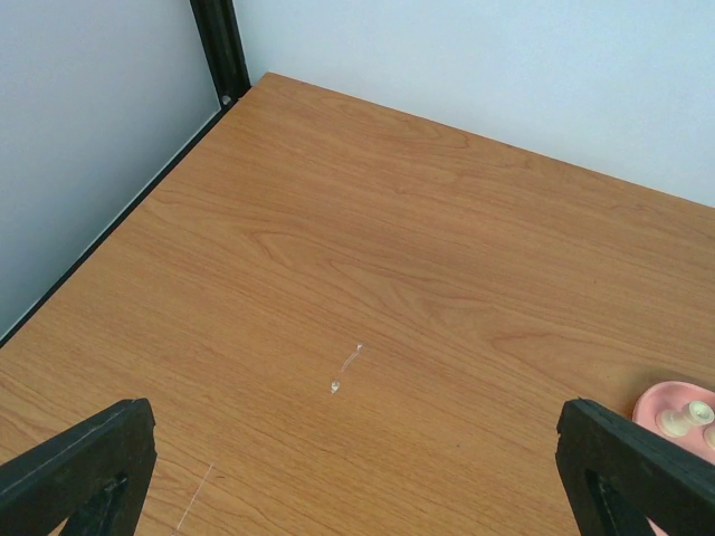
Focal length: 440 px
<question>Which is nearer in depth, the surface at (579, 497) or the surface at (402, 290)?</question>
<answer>surface at (579, 497)</answer>
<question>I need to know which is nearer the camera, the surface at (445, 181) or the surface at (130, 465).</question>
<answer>surface at (130, 465)</answer>
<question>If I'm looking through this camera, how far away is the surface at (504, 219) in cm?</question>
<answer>37.2</answer>
